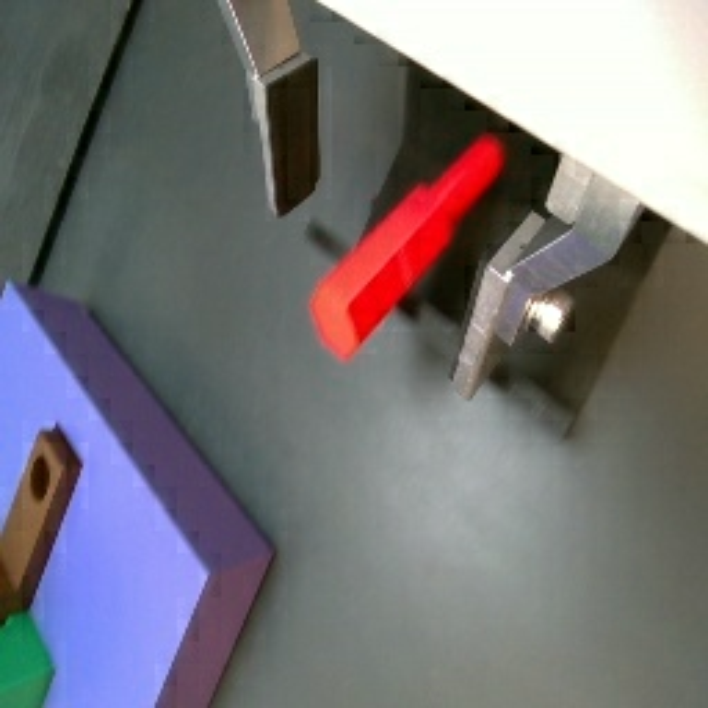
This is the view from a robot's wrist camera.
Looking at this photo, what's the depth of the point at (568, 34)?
6.1 centimeters
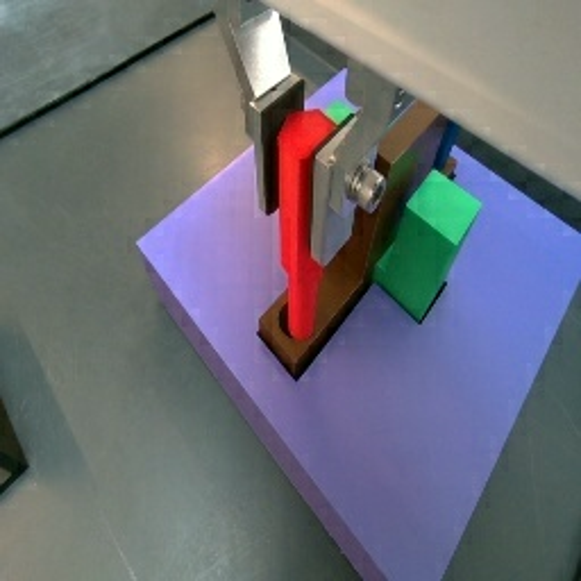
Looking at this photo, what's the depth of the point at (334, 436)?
19.0 centimeters
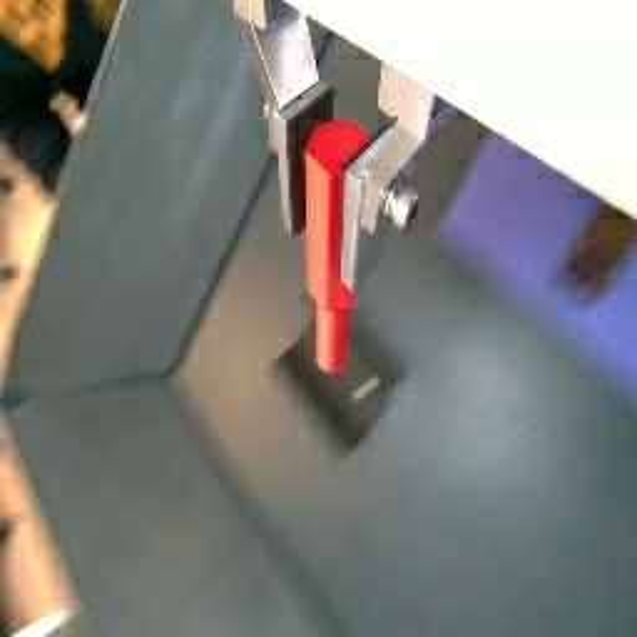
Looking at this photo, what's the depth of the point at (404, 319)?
42.9 centimeters
